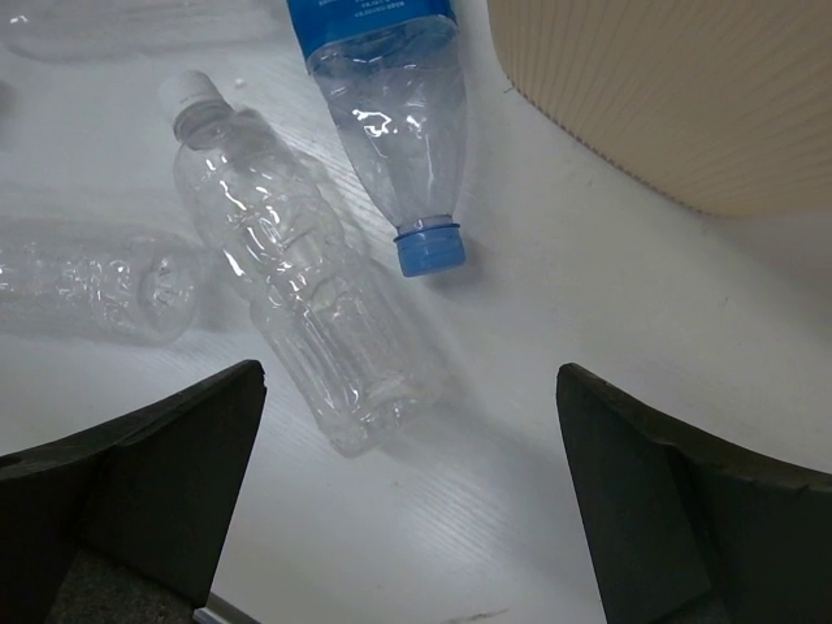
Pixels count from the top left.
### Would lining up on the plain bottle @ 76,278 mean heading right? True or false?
false

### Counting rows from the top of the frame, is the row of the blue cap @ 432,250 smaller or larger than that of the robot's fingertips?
smaller

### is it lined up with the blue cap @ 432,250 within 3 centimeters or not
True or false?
false

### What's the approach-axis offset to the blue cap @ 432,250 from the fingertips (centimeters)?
9.5 centimeters

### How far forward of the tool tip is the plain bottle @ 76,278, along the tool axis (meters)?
0.129 meters

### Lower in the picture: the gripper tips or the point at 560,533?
the point at 560,533

